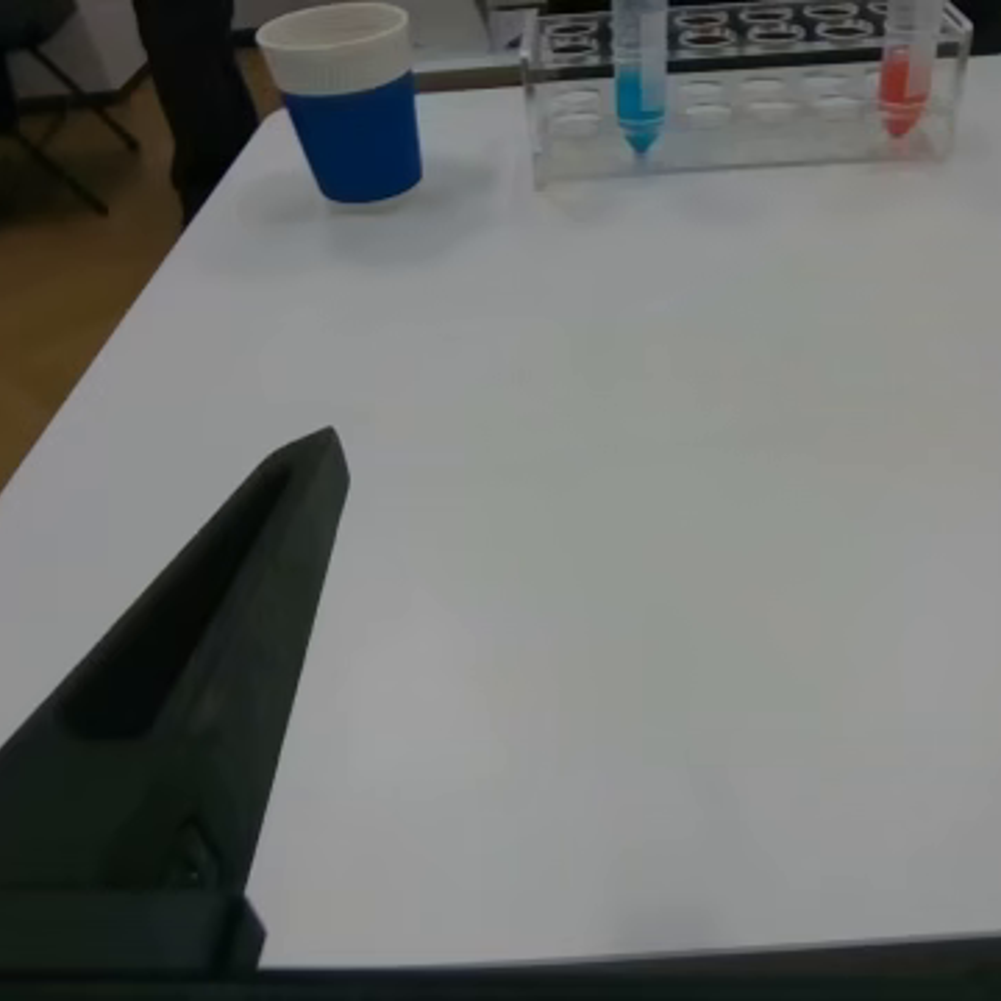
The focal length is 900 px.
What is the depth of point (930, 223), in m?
0.460
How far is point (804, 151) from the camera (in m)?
0.513
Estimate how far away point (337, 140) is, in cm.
47.1
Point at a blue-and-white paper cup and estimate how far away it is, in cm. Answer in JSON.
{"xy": [337, 51], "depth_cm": 43.8}
